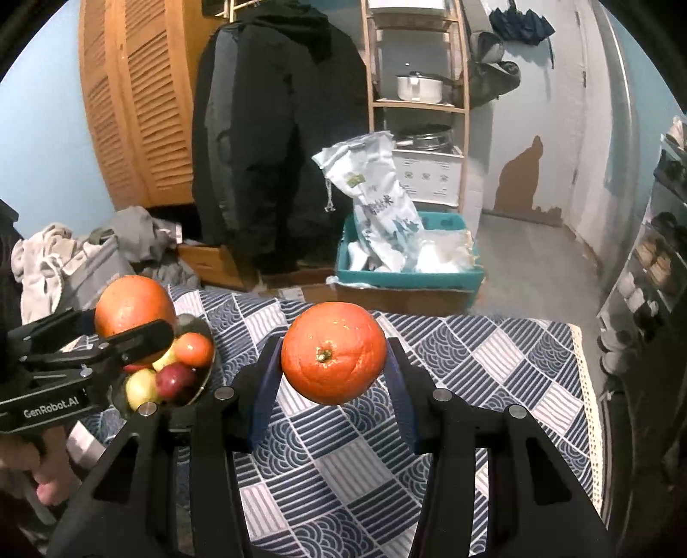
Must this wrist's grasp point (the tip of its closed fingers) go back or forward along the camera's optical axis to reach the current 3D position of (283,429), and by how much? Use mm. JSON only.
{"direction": "forward", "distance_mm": 189}

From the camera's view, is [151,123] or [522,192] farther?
[522,192]

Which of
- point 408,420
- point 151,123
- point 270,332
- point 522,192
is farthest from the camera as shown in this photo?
point 522,192

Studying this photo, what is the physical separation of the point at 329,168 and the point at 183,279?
83.0 centimetres

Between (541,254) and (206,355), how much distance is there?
158.6 cm

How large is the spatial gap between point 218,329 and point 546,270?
1448 millimetres

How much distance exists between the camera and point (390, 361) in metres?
0.10

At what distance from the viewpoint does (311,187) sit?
680mm

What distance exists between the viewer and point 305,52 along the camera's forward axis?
20.49 inches

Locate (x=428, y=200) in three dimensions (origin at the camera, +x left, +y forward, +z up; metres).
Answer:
(-0.298, 0.762, 0.239)

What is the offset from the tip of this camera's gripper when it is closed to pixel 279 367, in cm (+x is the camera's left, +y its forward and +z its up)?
(2.3, -2.7, 0.0)

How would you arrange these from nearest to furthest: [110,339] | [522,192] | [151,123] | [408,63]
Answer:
[110,339]
[151,123]
[408,63]
[522,192]

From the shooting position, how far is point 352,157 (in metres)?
0.57

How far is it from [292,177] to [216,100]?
0.31 meters

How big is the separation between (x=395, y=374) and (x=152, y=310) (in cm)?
14.3

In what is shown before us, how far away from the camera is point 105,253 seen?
0.57 m

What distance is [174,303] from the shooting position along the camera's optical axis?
1.740ft

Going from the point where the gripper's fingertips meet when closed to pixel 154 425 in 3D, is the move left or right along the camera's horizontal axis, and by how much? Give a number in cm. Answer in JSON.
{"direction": "left", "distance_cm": 5.3}

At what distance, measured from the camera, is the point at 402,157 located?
27.42 inches

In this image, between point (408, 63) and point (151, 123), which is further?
point (408, 63)

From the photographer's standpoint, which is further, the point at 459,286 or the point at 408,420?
the point at 459,286

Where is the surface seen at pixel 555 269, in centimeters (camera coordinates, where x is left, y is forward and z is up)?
(-117.5, 102.9, 4.2)

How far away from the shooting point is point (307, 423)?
1.079 feet

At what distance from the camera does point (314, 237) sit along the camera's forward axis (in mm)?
779

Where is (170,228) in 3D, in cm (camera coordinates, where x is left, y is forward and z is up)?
(71.3, 100.1, 21.5)

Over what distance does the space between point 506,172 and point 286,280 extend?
1432mm

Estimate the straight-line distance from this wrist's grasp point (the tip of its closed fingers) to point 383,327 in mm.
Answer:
313
